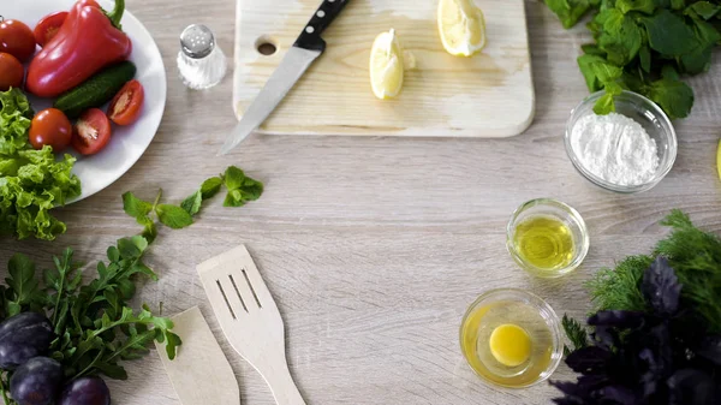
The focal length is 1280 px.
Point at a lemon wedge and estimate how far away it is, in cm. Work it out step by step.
Pixel: (386, 65)
Opposite edges: (385, 99), (388, 31)
Apparent span = √((388 - 385)² + (99 - 31)²) = 68 px
True span ≈ 6.8 cm
Distance = focal length × true span / apparent span = 1280 × 6.8 / 68 = 128.0 cm
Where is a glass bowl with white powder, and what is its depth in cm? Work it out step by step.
Pixel: (621, 143)
Opposite edges: (566, 131), (675, 154)
Apparent span = √((675 - 566)² + (154 - 131)²) = 111 px
True span ≈ 11.4 cm
Distance = focal length × true span / apparent span = 1280 × 11.4 / 111 = 131.5 cm
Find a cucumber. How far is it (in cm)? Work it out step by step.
Pixel: (95, 89)
Opposite edges: (60, 109), (135, 66)
Apparent span = √((135 - 60)² + (109 - 66)²) = 86 px
True span ≈ 8.6 cm
Distance = focal length × true span / apparent span = 1280 × 8.6 / 86 = 128.0 cm
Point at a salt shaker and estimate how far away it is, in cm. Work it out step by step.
Pixel: (200, 58)
Opposite edges: (194, 24), (206, 88)
Apparent span = √((206 - 194)² + (88 - 24)²) = 65 px
True span ≈ 6.6 cm
Distance = focal length × true span / apparent span = 1280 × 6.6 / 65 = 130.0 cm
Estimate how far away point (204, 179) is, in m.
1.29
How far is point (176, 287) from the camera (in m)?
1.24
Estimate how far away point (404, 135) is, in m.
1.32
